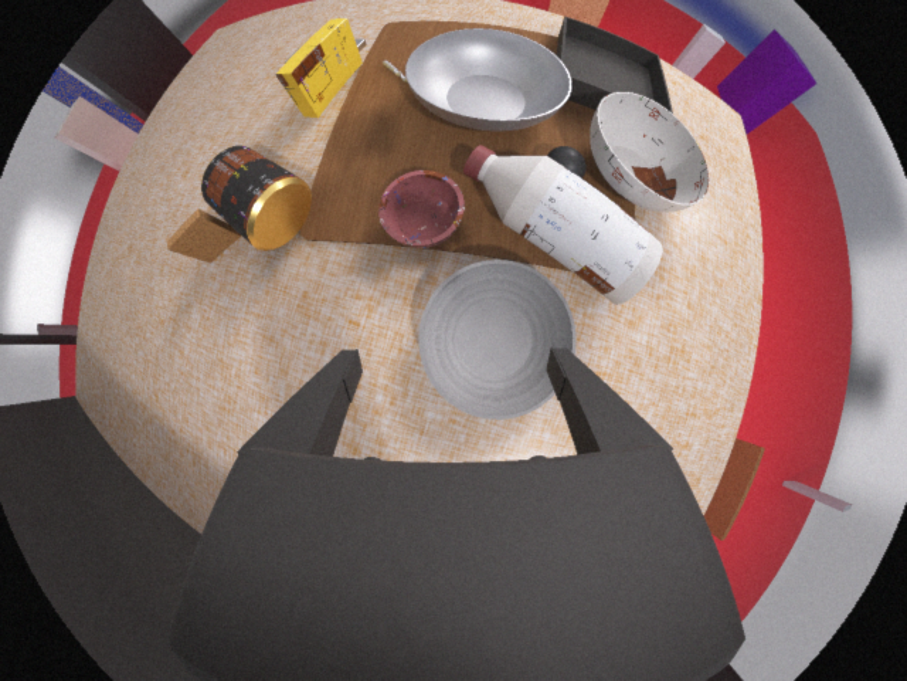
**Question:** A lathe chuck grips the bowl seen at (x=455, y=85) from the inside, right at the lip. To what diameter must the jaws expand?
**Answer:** 6.3 inches

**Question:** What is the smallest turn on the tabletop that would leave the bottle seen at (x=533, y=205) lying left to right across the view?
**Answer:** 34 deg

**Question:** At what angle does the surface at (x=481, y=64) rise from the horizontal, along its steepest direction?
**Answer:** 36 deg

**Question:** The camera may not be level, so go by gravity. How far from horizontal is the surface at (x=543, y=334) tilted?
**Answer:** 40 deg

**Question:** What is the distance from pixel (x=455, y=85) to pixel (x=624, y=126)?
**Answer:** 7.7 inches

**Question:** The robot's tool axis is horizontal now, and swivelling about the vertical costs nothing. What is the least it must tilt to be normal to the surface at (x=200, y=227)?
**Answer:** 1 deg

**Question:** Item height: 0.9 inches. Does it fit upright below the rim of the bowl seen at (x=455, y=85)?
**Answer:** Yes

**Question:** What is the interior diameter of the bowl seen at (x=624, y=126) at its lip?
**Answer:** 5.2 inches

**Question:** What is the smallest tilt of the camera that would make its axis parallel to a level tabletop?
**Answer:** 89 deg

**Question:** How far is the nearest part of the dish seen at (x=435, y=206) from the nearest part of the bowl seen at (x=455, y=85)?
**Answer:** 2.1 inches

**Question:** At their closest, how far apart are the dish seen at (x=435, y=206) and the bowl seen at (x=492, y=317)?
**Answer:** 1.1 inches

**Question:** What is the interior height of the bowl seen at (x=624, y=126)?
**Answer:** 2.4 inches

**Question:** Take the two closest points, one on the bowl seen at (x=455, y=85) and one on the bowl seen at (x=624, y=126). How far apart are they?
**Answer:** 1.1 inches

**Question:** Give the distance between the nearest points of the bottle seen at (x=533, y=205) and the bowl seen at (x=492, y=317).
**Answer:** 0.8 inches

